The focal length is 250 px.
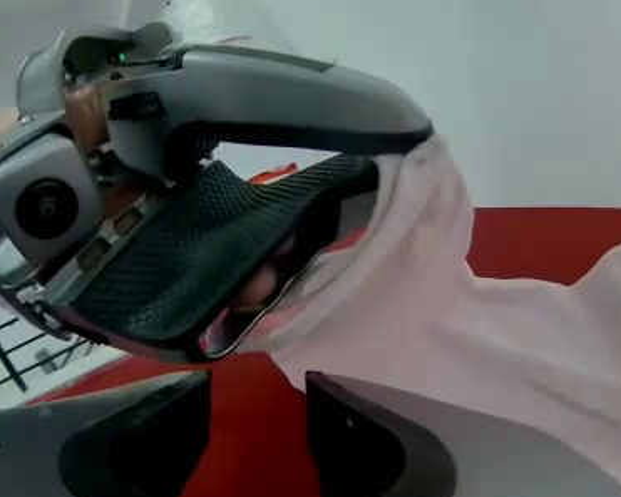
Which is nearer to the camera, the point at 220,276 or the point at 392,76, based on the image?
the point at 220,276

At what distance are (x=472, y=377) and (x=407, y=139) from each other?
0.460ft

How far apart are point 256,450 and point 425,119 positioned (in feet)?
0.569

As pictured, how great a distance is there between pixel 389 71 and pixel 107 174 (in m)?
0.509

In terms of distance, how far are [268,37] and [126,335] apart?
56.7 centimetres

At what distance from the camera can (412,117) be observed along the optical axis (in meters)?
0.080

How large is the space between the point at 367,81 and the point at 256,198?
5.6 cm

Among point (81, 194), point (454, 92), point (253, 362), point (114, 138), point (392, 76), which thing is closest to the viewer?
point (81, 194)

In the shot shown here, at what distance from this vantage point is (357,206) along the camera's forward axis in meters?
0.102

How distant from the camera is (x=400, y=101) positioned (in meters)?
0.079

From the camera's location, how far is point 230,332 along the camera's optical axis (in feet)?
0.286

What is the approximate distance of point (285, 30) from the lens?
1.665ft

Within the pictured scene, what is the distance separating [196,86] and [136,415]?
0.330 feet

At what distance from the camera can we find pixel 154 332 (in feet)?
0.219

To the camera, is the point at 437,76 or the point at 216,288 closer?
the point at 216,288

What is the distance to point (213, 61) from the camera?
0.069m

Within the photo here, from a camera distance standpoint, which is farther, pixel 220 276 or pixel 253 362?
pixel 253 362

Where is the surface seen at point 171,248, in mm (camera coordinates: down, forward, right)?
(0, 81, -49)

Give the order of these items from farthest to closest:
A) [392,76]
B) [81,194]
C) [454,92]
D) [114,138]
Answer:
[392,76] → [454,92] → [114,138] → [81,194]

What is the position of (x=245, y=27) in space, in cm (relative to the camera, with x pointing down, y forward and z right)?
(-41.6, 37.7, -10.0)

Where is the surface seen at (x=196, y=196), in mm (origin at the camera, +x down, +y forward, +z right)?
(-21, 92, -44)

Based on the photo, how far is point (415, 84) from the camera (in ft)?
1.331

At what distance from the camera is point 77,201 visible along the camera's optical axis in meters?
0.062
